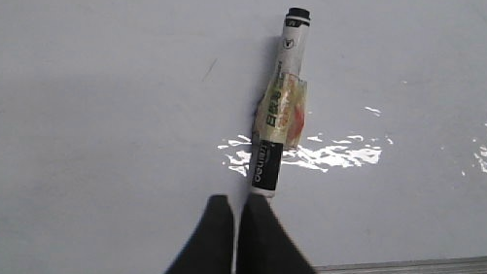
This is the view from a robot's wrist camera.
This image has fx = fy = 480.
Q: What advance is still needed to bring the fingertips level with the marker?
A: About 6.1 inches
Q: Estimate how far the marker sits to the left or right of the gripper tips.
A: Right 1.1 inches
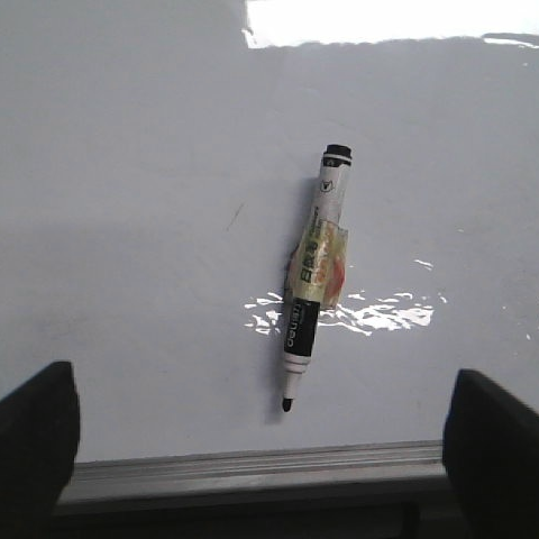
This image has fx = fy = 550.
Q: What advance is still needed to bring the fingertips level with the marker?
A: About 6.2 inches
Q: Estimate how far the marker sits to the left or right of the gripper tips.
A: Right 1.0 inches
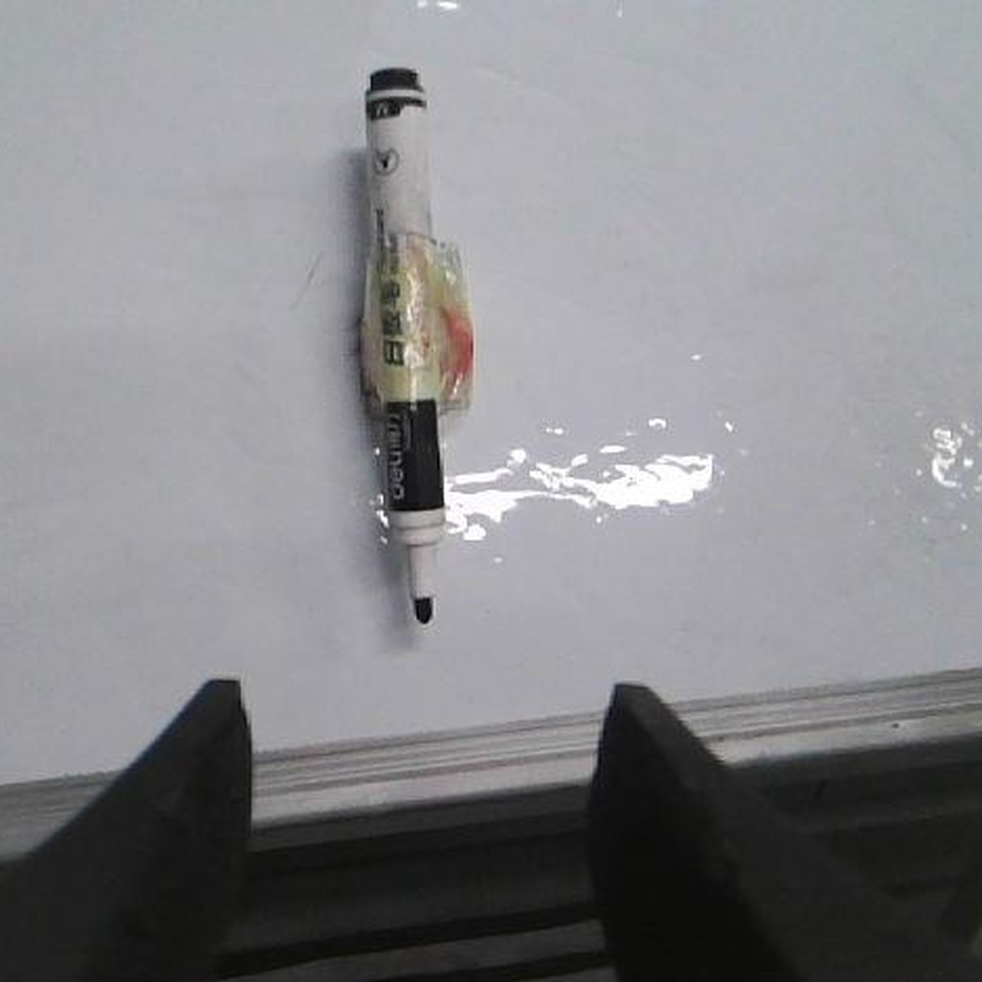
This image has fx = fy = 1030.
Q: What advance is still needed to bring the fingertips level with the marker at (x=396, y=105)?
A: About 6.6 inches
